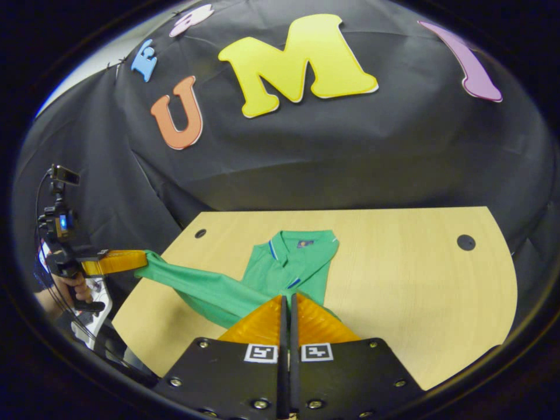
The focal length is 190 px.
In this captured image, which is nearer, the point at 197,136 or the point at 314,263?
the point at 314,263

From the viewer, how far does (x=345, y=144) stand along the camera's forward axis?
398 mm

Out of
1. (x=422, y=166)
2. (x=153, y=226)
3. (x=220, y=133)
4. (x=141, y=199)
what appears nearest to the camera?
(x=422, y=166)

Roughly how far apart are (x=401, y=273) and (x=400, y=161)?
0.288 m

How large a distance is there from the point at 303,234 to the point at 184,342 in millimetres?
444

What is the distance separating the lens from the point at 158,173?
0.760 metres

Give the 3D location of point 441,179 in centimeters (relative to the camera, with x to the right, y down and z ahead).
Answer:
(40.7, -9.2, 33.5)

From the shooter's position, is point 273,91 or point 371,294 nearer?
point 371,294

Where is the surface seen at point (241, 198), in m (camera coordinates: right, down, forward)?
(-0.142, -0.050, 0.672)

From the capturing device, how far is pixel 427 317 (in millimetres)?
188

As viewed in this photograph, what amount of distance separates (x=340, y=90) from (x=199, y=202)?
74.7cm

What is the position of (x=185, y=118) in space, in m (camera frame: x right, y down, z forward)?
(-0.333, -0.365, 0.520)

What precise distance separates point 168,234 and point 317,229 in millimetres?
779

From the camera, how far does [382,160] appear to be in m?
0.382

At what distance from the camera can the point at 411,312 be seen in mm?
212

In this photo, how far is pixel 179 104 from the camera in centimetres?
48.8

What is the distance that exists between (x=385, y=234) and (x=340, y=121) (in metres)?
0.321

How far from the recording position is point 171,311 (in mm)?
366

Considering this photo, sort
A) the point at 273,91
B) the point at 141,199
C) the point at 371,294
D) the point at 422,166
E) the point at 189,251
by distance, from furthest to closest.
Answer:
the point at 141,199, the point at 189,251, the point at 273,91, the point at 422,166, the point at 371,294

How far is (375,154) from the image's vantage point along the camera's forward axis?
380 mm

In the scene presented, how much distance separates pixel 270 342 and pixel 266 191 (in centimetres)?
55.3

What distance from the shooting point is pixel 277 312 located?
0.105 metres

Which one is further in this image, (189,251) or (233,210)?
(233,210)
